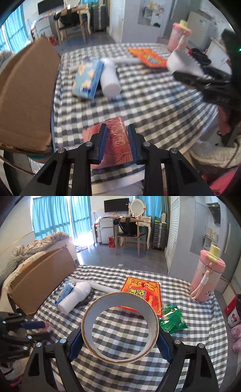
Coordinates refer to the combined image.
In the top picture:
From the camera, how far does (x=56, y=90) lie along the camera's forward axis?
17.0 centimetres

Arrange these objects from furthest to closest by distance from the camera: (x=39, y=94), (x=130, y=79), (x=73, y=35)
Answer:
(x=73, y=35), (x=130, y=79), (x=39, y=94)

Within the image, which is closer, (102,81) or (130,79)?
(102,81)

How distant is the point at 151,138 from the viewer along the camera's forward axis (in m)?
0.141

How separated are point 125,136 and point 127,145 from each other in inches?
0.43

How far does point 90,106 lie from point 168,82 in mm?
196

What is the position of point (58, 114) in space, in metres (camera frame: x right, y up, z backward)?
(-0.108, -0.021, -0.146)

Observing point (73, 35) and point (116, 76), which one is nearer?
point (116, 76)

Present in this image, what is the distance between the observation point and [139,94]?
18.7cm

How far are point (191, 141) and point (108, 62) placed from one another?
24.1 cm

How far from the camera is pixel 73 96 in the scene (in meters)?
0.176

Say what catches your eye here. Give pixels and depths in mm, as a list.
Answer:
- pink rose-embossed pouch (116, 135): 109 mm

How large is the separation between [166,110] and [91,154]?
0.158 metres

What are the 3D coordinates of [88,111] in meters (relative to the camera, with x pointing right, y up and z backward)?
(-0.051, -0.014, -0.159)

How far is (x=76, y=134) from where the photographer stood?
135 mm

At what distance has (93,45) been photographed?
1.296 m

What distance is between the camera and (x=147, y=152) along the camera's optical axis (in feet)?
0.225

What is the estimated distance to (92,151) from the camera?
7.2 centimetres
